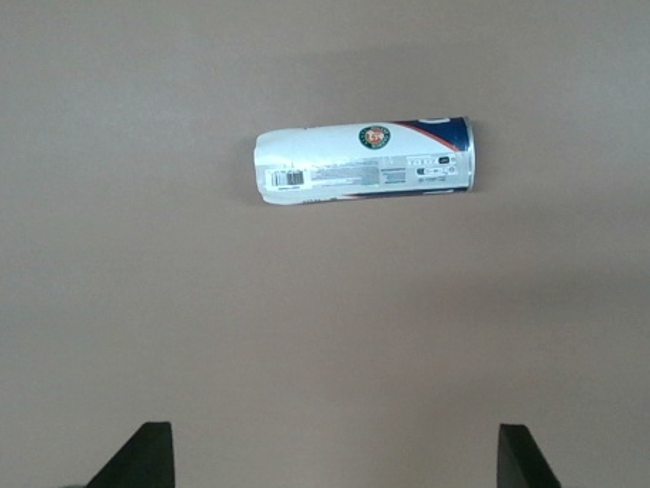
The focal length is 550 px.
How long would a straight line from the surface at x=114, y=134 to the surface at x=171, y=280 be, in inches? Answer in a sentence.
The distance of the surface at x=114, y=134 from the surface at x=171, y=280 is about 6.7in.
From where this photo was taken, how far away is the surface at x=633, y=286, in inches? Answer in a sentence.
The surface at x=633, y=286 is at a depth of 23.3in.
Give me the depth of the surface at x=553, y=335. Use inches. Answer in a sentence.
Measured from the camera, the surface at x=553, y=335 is 23.9in away.
So how far away from us is the surface at x=114, y=134 in this picture, in inches? Answer in a sentence.
From where the picture was taken, the surface at x=114, y=134 is about 24.0in away.
The surface at x=49, y=86 is how far from the camera, in inches? Answer in a sentence.
From the lens, the surface at x=49, y=86 is about 23.8in away.
how far apart the surface at x=334, y=39 and the surface at x=49, y=86
Use inches. Answer in a sentence.
In the real scene, the surface at x=334, y=39 and the surface at x=49, y=86 are separated by 12.1in, point to point.
Based on this photo, what's the distance between the surface at x=553, y=335 and the surface at x=130, y=306, in inches? Answer in a sentence.
Measured in 3D, the distance from the surface at x=553, y=335 to the surface at x=130, y=306 is 19.0in.
distance camera the surface at x=334, y=39
Use inches. Answer in a sentence.
The estimated depth of the surface at x=334, y=39 from the camera is 22.6in.
